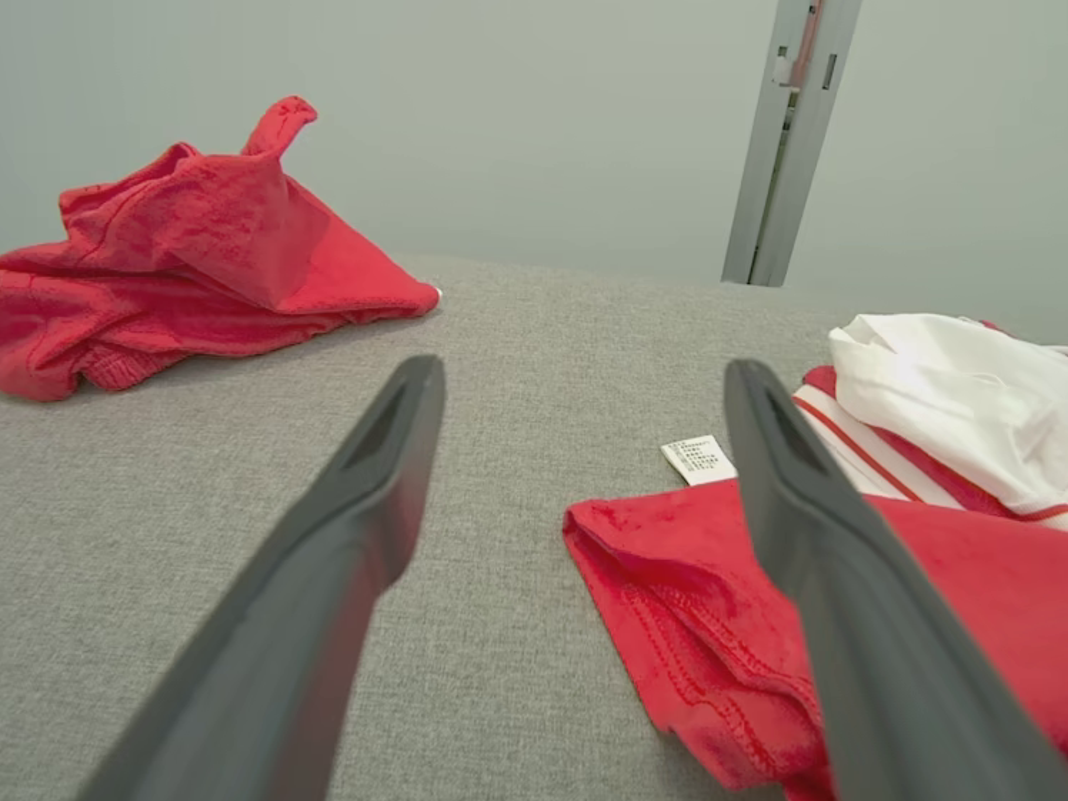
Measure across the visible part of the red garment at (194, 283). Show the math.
Real size ≈ 10.1 cm
Edge pixels: (162, 154), (212, 355)
Apparent size = √((212 - 162)² + (355 - 154)²) = 207 px
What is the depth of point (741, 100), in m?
0.720
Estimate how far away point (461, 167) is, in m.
0.768
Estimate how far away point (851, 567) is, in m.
0.072
